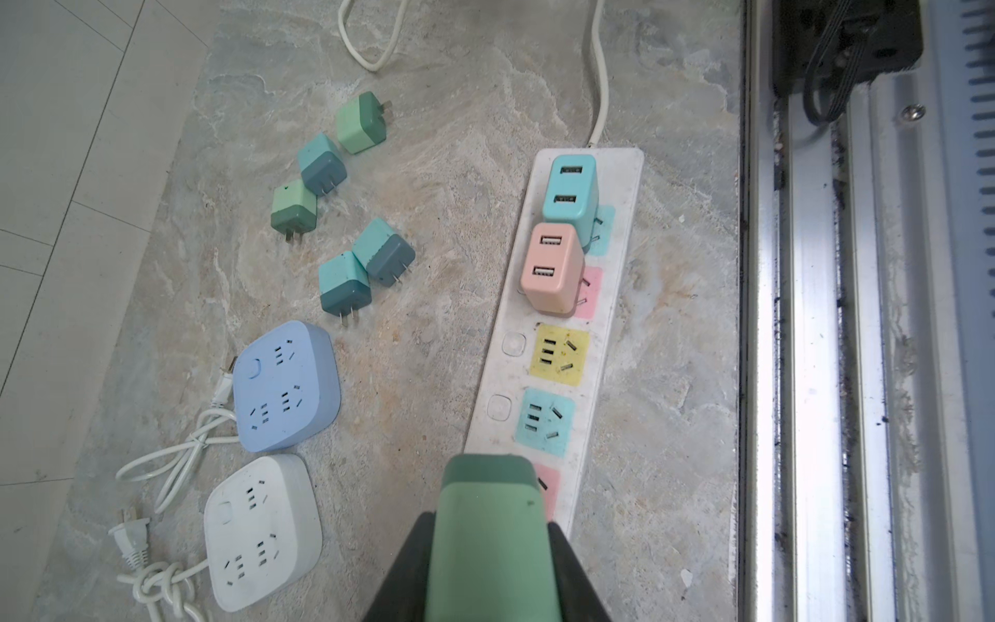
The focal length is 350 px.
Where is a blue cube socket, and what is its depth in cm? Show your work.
Location: (323, 169)
Endpoints: (302, 179), (338, 152)
Span in pixels = sqrt((338 - 302)**2 + (179 - 152)**2) = 45 px
Real span ~ 4.6 cm
Depth = focal length * real span / span in pixels = 350 * 4.6 / 45 = 35.8 cm
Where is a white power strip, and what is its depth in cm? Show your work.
Location: (520, 422)
Endpoints: (495, 319), (607, 342)
Span in pixels = sqrt((607 - 495)**2 + (342 - 319)**2) = 114 px
Real span ~ 7.7 cm
Depth = focal length * real span / span in pixels = 350 * 7.7 / 114 = 23.6 cm
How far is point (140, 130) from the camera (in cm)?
51.2
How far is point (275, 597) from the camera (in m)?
0.302
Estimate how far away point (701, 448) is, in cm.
21.8
